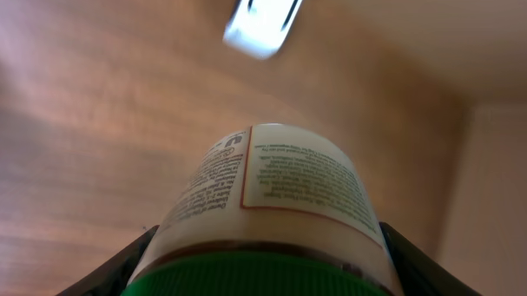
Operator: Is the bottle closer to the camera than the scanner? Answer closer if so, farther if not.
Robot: Closer.
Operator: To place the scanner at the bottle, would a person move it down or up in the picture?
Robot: Down.
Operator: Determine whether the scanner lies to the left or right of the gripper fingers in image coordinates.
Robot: Left.
